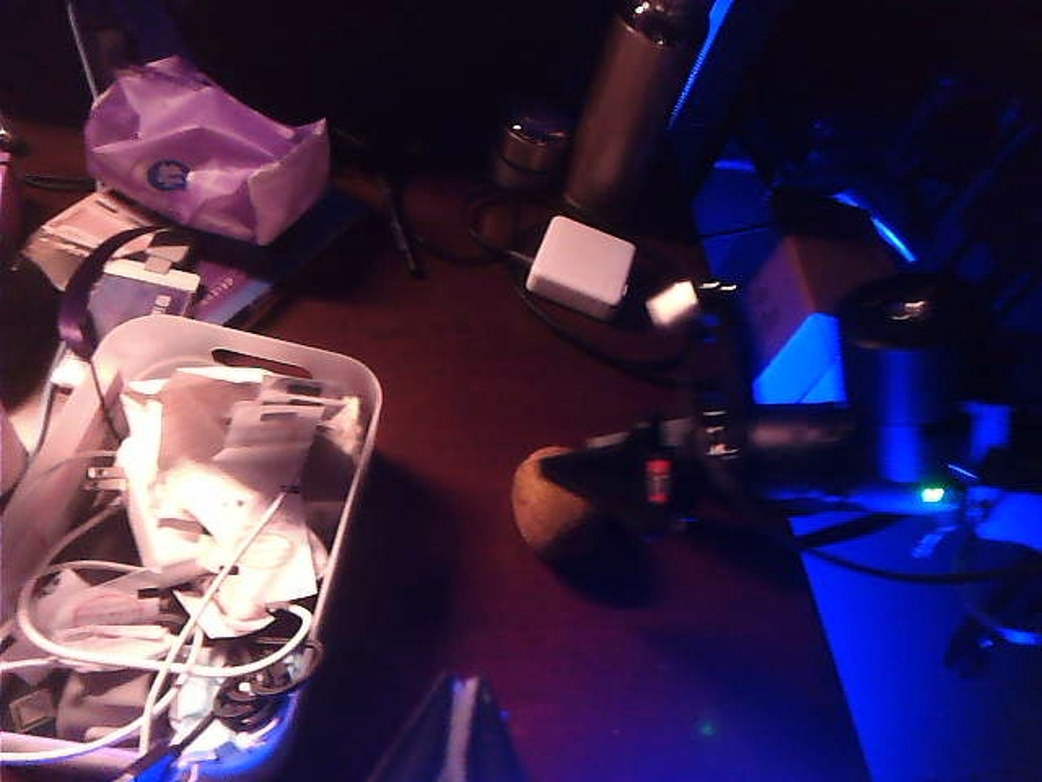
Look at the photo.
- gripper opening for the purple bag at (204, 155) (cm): 9.4
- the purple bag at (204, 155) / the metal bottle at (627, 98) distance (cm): 32.1
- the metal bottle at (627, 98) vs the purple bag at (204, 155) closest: purple bag
